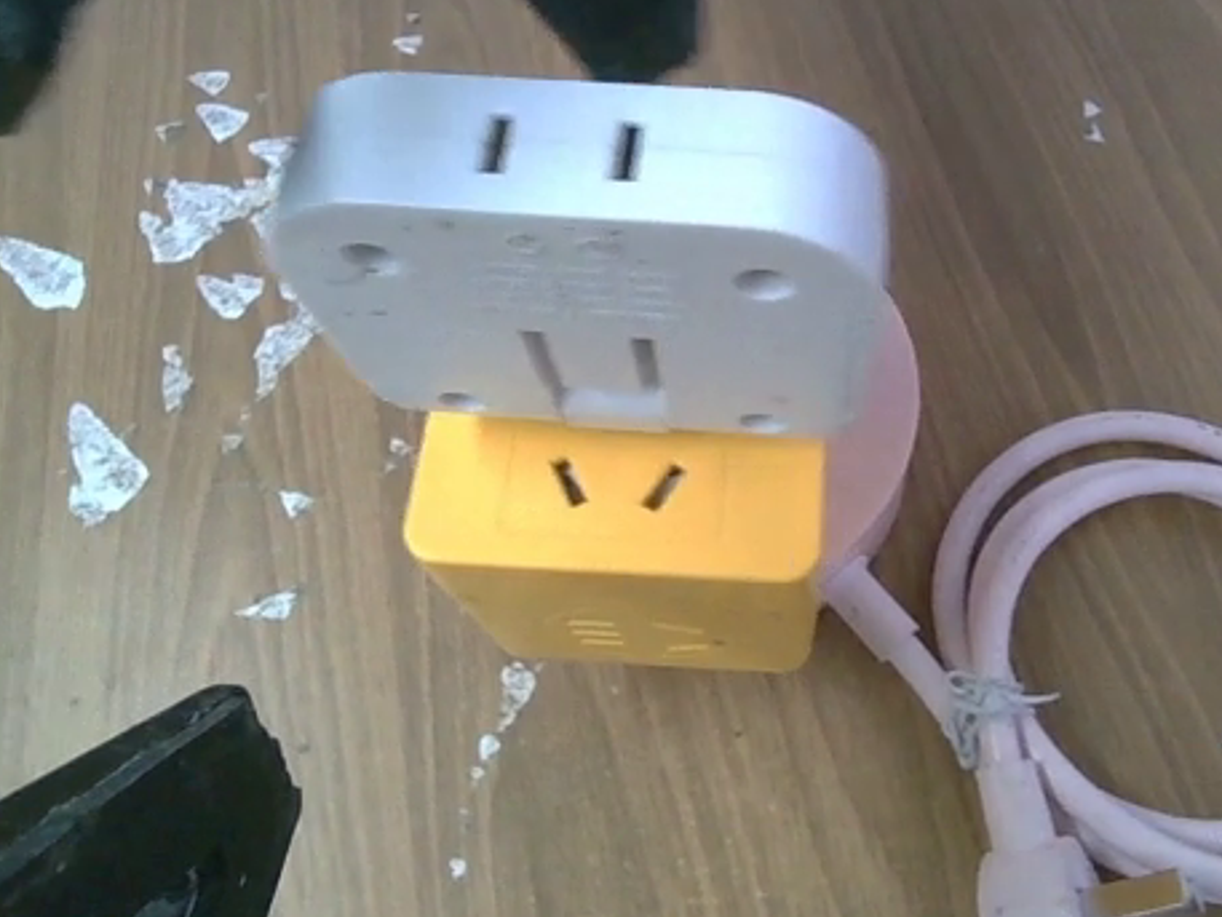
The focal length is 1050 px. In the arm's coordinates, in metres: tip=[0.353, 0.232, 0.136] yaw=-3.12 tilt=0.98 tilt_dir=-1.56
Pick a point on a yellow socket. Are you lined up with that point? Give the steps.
Yellow socket: at (619, 541)
Going straight down, the gripper lands at: (759, 870)
Gap right in the image ≈ -0.019 m
Gap up in the image ≈ 0.034 m
Image right, in the arm's axes = (cos(yaw), sin(yaw)) = (cos(-3.12), sin(-3.12)) = (-1.000, -0.022)
Image up, in the arm's axes = (-sin(yaw), cos(yaw)) = (0.022, -1.000)
Move = gap right * image right + gap up * image up = -0.019 * (-1.000, -0.022) + 0.034 * (0.022, -1.000) = (0.020, -0.034) m
Target = tip + move = (0.353, 0.232) + (0.020, -0.034) = (0.373, 0.198) m
Distance to move = sqrt(0.020^2 + (-0.034)^2) = 0.039 m
Lined up (within 0.02 m)? 0.039 >= 0.02, so no
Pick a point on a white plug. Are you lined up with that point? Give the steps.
White plug: at (578, 247)
Going straight down, the gripper lands at: (759, 870)
Gap right in the image ≈ -0.017 m
Gap up in the image ≈ 0.044 m
Image right, in the arm's axes = (cos(yaw), sin(yaw)) = (cos(-3.12), sin(-3.12)) = (-1.000, -0.022)
Image up, in the arm's axes = (-sin(yaw), cos(yaw)) = (0.022, -1.000)
Move = gap right * image right + gap up * image up = -0.017 * (-1.000, -0.022) + 0.044 * (0.022, -1.000) = (0.018, -0.044) m
Target = tip + move = (0.353, 0.232) + (0.018, -0.044) = (0.371, 0.188) m
Distance to move = sqrt(0.018^2 + (-0.044)^2) = 0.048 m
Lined up (within 0.02 m)? 0.048 >= 0.02, so no
